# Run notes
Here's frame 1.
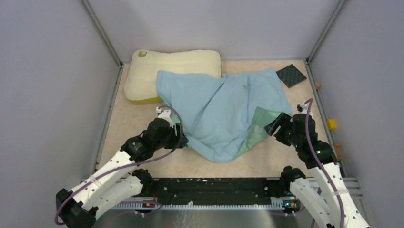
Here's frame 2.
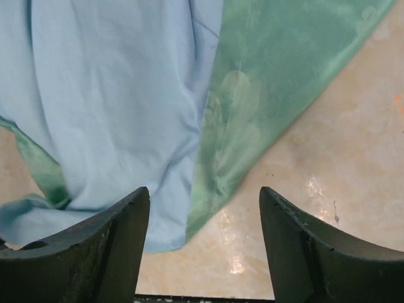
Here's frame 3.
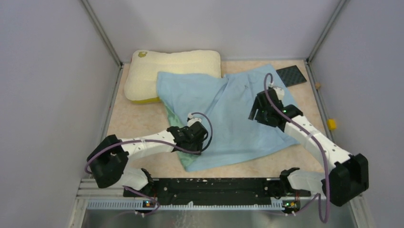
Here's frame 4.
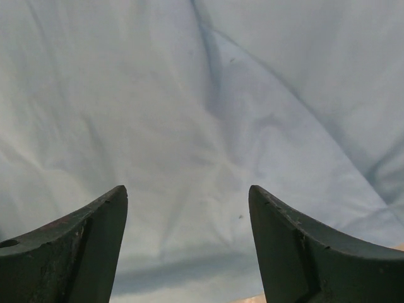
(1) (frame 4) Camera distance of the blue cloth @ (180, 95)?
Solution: 25.7 centimeters.
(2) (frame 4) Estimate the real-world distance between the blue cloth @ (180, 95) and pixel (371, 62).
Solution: 16.7 centimeters.
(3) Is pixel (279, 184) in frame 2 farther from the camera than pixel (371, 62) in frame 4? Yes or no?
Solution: Yes.
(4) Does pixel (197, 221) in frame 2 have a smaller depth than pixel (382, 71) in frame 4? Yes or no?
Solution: No.
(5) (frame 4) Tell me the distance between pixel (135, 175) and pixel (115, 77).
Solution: 9.9 centimeters.
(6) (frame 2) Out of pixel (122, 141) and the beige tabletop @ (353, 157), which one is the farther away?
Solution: Pixel (122, 141).
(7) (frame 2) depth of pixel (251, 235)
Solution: 31.0 centimeters.
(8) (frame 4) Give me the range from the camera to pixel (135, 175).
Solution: 28.1 centimeters.
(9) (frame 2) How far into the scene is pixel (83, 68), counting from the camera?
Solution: 35.4 centimeters.
